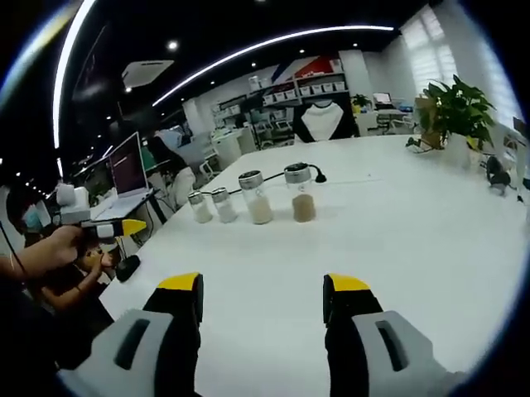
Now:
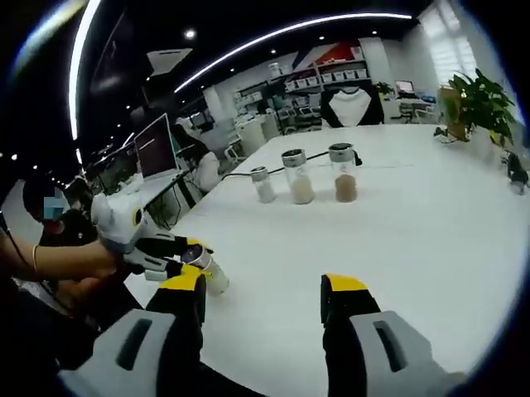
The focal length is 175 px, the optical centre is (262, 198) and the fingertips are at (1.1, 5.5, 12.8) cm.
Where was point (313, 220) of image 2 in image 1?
[271, 239]
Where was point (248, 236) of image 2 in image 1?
[206, 257]
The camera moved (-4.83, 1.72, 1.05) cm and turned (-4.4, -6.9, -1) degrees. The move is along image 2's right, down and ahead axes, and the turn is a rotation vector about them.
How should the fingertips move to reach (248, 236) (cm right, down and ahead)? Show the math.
Match in image 1: (206, 257)
Lens distortion: too large to triangulate
Depth by eye ≈ 37.0 cm
Right of the camera ≈ -3.2 cm
Down from the camera ≈ 8.4 cm
Offset = (right, down, depth) - fingertips = (-3.2, 8.4, 37.0) - (1.1, 5.5, 12.8) = (-4.3, 2.9, 24.2) cm
Between the fingers? no
